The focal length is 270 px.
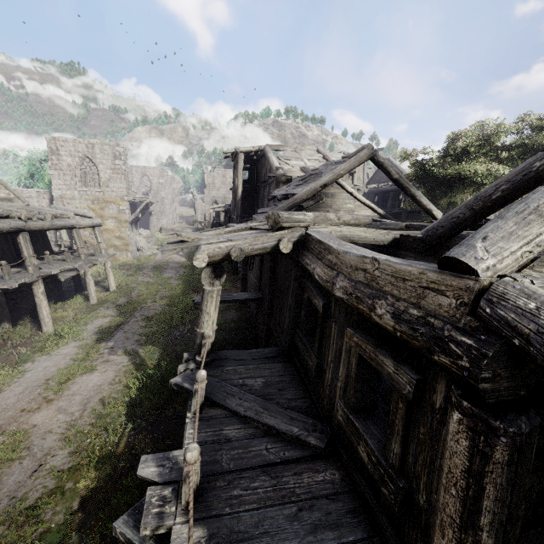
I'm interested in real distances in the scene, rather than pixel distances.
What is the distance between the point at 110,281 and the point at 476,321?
21198 mm

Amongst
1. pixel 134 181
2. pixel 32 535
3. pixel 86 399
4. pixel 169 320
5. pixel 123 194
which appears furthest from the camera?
pixel 134 181

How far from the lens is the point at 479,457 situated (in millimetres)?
1930

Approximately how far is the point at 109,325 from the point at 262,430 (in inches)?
450

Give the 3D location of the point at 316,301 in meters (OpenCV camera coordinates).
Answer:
(0.85, 0.56, 5.18)

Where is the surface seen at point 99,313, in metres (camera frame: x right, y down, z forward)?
(-9.34, 2.23, 14.69)

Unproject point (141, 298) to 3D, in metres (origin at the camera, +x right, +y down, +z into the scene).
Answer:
(-8.23, 1.69, 17.16)

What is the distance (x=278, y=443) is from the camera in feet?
13.9

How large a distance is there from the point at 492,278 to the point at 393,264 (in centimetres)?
104

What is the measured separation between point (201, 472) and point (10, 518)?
4102 mm

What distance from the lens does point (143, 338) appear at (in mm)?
11852

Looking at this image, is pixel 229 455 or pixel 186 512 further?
pixel 229 455

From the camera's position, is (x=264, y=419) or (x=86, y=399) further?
(x=86, y=399)

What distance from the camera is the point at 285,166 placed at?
19.5 m

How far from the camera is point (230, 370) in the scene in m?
6.14

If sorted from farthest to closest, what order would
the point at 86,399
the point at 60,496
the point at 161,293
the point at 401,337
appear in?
1. the point at 161,293
2. the point at 86,399
3. the point at 60,496
4. the point at 401,337

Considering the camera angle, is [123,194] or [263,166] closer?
[263,166]

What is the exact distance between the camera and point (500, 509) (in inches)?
74.5

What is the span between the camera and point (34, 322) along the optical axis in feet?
45.4

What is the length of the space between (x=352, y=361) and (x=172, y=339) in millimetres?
10349

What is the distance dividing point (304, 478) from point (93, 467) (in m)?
5.00

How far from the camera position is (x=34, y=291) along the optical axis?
12.1 metres

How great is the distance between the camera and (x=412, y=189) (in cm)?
1184
